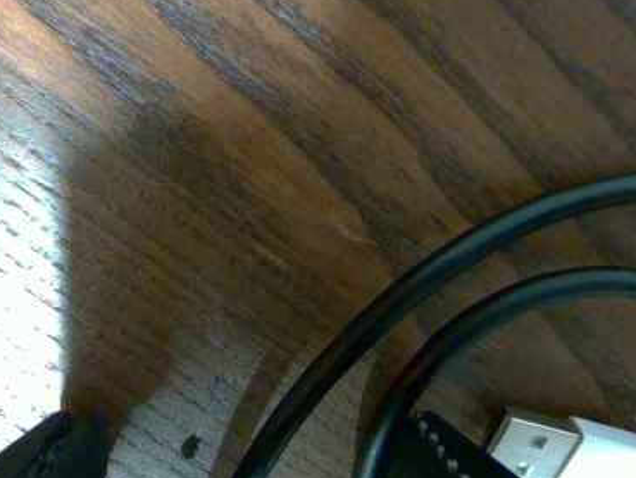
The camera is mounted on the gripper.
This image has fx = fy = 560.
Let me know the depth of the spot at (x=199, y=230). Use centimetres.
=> Approx. 8.4 cm.
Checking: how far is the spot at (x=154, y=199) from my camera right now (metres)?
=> Approx. 0.082 m.
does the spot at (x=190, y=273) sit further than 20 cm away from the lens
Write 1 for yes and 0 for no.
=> 0
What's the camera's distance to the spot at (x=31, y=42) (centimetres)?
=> Approx. 7.3 cm.
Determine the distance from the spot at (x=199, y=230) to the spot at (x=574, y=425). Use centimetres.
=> Approx. 7.1 cm.
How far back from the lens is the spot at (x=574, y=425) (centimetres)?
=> Approx. 10.0 cm.
